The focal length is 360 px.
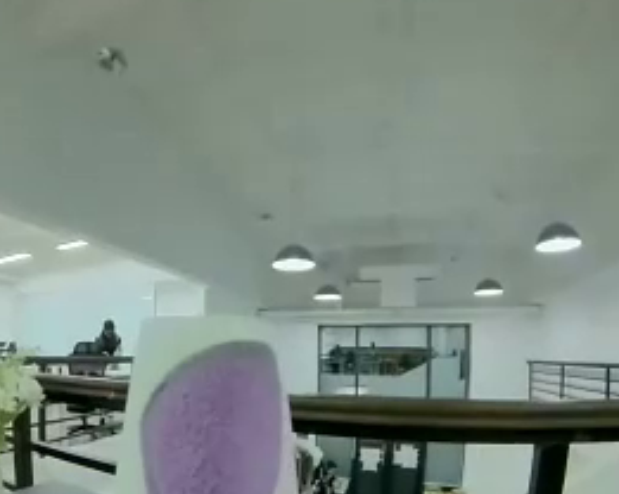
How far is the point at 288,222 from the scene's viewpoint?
5.351 m

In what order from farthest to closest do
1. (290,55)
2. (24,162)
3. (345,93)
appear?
(345,93) > (290,55) > (24,162)

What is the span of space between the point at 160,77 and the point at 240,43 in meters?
0.752

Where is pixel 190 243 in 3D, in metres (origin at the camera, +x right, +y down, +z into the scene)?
(-1.527, -0.084, 4.528)

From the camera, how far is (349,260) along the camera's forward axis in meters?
6.314

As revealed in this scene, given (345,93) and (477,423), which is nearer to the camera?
(477,423)

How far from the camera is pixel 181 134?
3.571 meters

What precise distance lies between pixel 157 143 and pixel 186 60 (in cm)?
104.9

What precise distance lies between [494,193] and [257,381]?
5297 mm

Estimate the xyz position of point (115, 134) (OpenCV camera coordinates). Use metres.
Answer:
(-1.751, -1.144, 3.063)

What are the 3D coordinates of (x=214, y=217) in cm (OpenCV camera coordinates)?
(-127.8, -43.6, 485.4)

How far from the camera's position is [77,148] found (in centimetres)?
273.9

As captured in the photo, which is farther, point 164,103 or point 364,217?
point 364,217

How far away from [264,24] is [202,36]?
18.84 inches

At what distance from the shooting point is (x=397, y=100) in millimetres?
3518

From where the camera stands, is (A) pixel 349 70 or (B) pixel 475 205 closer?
(A) pixel 349 70

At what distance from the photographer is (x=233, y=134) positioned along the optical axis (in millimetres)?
3698

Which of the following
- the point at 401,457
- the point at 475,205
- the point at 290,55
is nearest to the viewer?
the point at 290,55

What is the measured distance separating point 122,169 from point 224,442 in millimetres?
3732

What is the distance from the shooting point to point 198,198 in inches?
174.11

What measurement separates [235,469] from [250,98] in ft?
11.759

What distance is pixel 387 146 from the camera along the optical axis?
4074 millimetres

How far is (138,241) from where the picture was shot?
3.677m
